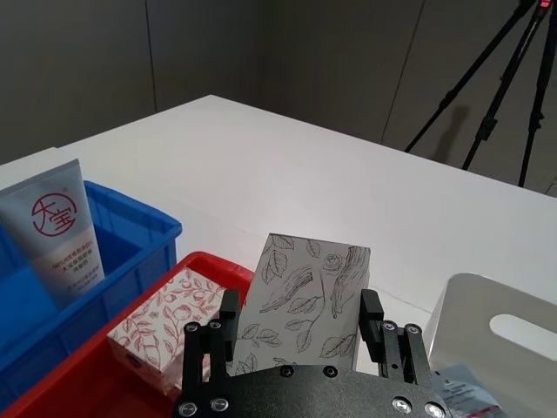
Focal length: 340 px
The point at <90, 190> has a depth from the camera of 49 centimeters.
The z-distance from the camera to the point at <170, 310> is 35 centimeters.
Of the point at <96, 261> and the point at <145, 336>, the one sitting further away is the point at <96, 261>.
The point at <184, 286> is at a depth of 37 centimeters.
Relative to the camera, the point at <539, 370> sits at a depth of 36 centimeters.
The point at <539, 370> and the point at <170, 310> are 39 centimeters apart.
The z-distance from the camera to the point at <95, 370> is 33 centimeters.
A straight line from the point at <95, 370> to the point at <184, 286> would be 11 centimeters long.
